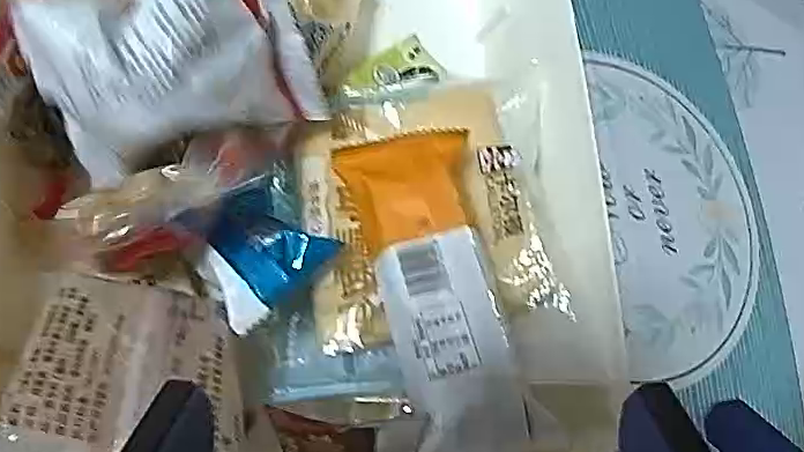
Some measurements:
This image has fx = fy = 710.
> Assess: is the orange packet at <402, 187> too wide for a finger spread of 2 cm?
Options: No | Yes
Yes
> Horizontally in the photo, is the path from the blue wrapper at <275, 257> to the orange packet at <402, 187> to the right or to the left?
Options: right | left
right
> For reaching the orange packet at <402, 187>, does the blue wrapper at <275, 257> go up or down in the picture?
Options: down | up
up
